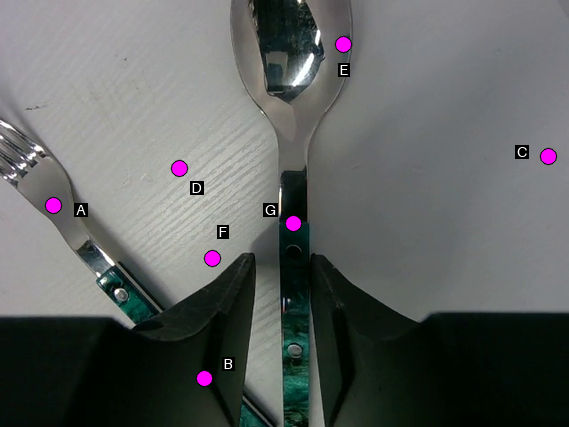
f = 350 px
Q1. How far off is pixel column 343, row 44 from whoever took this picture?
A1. Approximately 5.0 inches.

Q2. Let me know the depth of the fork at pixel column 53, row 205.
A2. Approximately 6.1 inches.

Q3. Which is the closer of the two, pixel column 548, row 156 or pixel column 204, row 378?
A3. Pixel column 204, row 378.

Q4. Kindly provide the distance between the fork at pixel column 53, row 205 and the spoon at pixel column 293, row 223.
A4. Approximately 4.3 inches.

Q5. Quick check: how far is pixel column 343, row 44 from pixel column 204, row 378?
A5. Approximately 4.6 inches.

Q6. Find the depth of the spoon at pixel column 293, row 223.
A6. Approximately 5.4 inches.

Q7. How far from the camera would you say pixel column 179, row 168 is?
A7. Approximately 5.9 inches.

